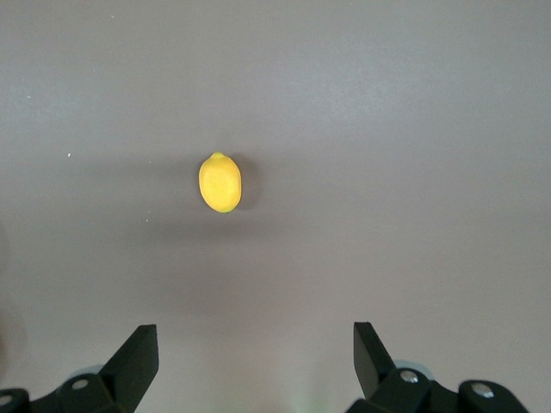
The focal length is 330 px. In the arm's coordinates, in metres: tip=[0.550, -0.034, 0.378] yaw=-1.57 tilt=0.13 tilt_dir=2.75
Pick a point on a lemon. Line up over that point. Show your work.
Lemon: at (219, 172)
Going straight down, the gripper lands at: (279, 190)
Error right in the image ≈ -0.086 m
Error up in the image ≈ 0.036 m
Image right, in the arm's axes = (cos(yaw), sin(yaw)) = (cos(-1.57), sin(-1.57)) = (0.001, -1.000)
Image up, in the arm's axes = (-sin(yaw), cos(yaw)) = (1.000, 0.001)
Move = error right × image right + error up × image up = -0.086 × (0.001, -1.000) + 0.036 × (1.000, 0.001) = (0.036, 0.086) m
New position = tip + move = (0.550, -0.034) + (0.036, 0.086) = (0.586, 0.052) m
Distance to move = √(0.036² + 0.086²) = 0.093 m
Lined up already (within 0.02 m)? 0.093 ≥ 0.02, so no
